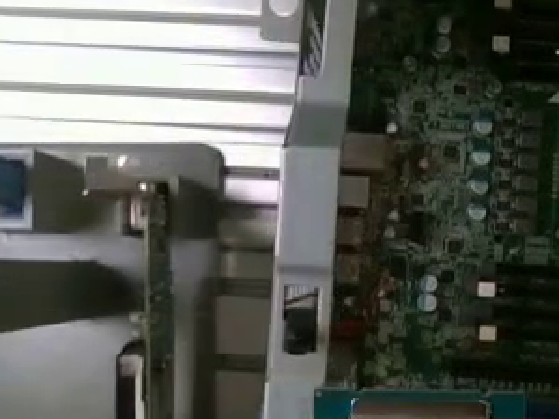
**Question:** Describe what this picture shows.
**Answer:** A close view from above shows a green circuit board crowded with electronic components on the right, a bent grey metal bar in the middle, and grey metal parts with a thin upright board on the left.

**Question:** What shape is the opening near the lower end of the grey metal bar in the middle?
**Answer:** The opening is roughly rectangular.

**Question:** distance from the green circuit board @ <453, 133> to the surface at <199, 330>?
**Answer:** 6.4 in

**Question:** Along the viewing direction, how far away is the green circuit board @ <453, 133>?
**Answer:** 14.1 in

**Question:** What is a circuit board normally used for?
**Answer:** It is used to hold electronic components and connect them electrically.

